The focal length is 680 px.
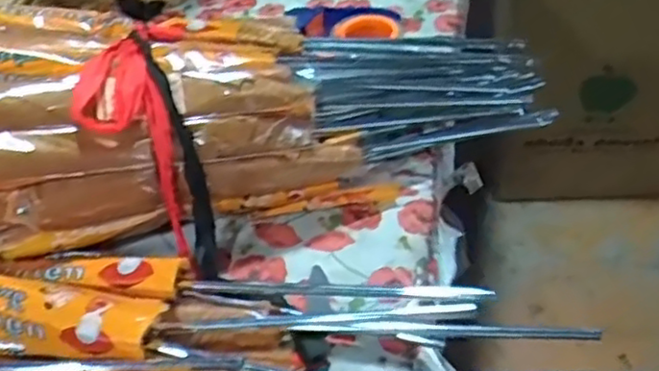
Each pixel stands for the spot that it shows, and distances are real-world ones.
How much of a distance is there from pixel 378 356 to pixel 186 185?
22.2cm

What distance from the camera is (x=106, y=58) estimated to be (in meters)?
0.599

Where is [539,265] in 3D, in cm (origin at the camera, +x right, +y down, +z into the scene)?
(46.8, 17.8, 153.5)

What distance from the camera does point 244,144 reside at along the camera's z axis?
2.034 ft

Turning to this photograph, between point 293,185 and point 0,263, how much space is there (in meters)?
0.269

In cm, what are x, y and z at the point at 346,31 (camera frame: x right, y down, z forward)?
(2.1, -19.3, 84.8)

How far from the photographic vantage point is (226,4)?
3.385ft

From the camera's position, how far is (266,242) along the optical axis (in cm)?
67.5

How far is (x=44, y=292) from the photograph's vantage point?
524 mm

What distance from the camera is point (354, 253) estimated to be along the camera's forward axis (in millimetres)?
656

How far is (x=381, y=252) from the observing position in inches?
25.78

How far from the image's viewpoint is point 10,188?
567mm

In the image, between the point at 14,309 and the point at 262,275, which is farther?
the point at 262,275

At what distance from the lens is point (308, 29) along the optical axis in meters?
0.877

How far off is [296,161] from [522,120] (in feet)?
0.933

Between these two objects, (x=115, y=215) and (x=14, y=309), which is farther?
(x=115, y=215)

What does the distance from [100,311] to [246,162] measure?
0.188 meters

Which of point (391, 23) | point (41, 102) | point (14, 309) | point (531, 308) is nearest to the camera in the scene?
point (14, 309)

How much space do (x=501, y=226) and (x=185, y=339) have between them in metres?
1.181

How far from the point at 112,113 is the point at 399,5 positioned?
1.718 ft

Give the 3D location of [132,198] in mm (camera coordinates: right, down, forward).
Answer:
(-175, 11, 608)

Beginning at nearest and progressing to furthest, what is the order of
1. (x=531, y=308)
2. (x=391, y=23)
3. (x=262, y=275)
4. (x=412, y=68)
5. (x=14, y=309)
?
(x=14, y=309)
(x=262, y=275)
(x=412, y=68)
(x=391, y=23)
(x=531, y=308)
